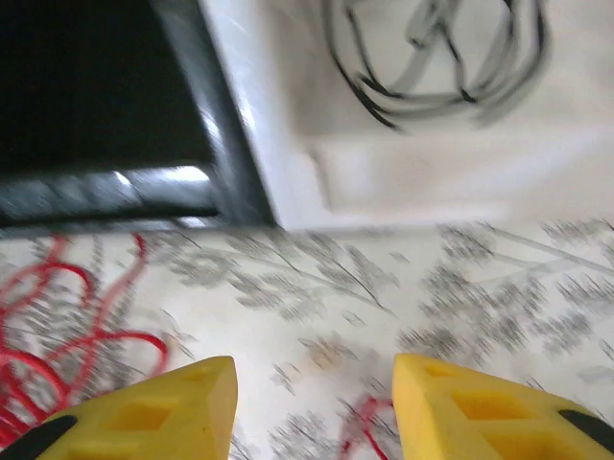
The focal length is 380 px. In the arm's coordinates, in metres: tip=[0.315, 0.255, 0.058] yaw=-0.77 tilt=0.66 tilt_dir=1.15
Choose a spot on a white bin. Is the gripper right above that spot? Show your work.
White bin: pixel (403, 163)
Going straight down, the gripper lands at: (344, 348)
Offset right in the image ≈ 0.024 m
Offset up in the image ≈ 0.053 m
Image right, in the arm's axes = (cos(yaw), sin(yaw)) = (cos(-0.77), sin(-0.77)) = (0.718, -0.696)
Image up, in the arm's axes = (-sin(yaw), cos(yaw)) = (0.696, 0.718)
Move = offset right · image right + offset up · image up = 0.024 · (0.718, -0.696) + 0.053 · (0.696, 0.718) = (0.054, 0.021) m
Goal = tip + move = (0.315, 0.255) + (0.054, 0.021) = (0.369, 0.276) m
Length of the move = √(0.054² + 0.021²) = 0.058 m
Lined up (within 0.02 m)? 0.058 ≥ 0.02, so no
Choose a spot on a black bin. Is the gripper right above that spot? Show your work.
Black bin: pixel (106, 105)
Going straight down, the gripper lands at: (344, 348)
Offset right in the image ≈ -0.104 m
Offset up in the image ≈ 0.106 m
Image right, in the arm's axes = (cos(yaw), sin(yaw)) = (cos(-0.77), sin(-0.77)) = (0.718, -0.696)
Image up, in the arm's axes = (-sin(yaw), cos(yaw)) = (0.696, 0.718)
Move = offset right · image right + offset up · image up = -0.104 · (0.718, -0.696) + 0.106 · (0.696, 0.718) = (-0.001, 0.148) m
Goal = tip + move = (0.315, 0.255) + (-0.001, 0.148) = (0.314, 0.403) m
Length of the move = √((-0.001)² + 0.148²) = 0.148 m
Lined up (within 0.02 m)? 0.148 ≥ 0.02, so no
